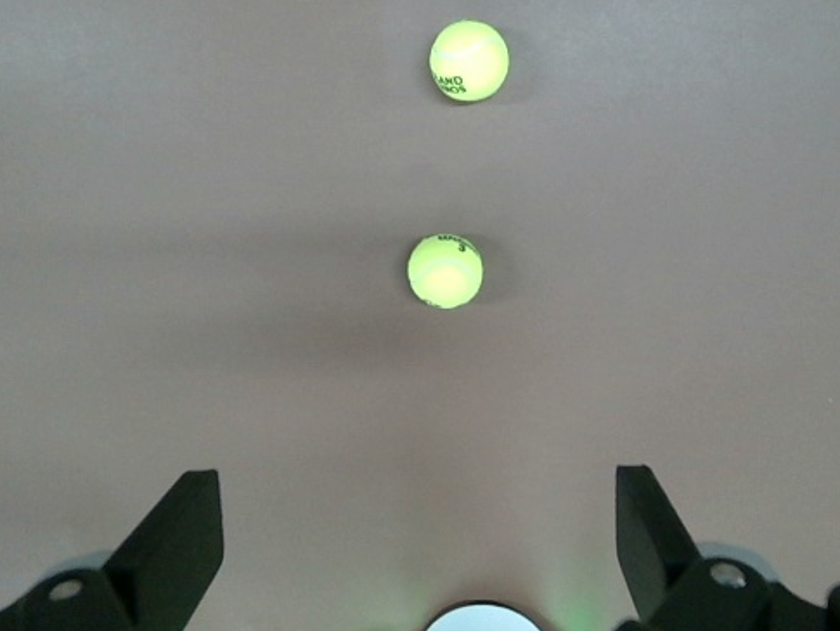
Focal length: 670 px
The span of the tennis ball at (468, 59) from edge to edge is seven centimetres.
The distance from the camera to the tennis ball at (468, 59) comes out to fifty-five centimetres.
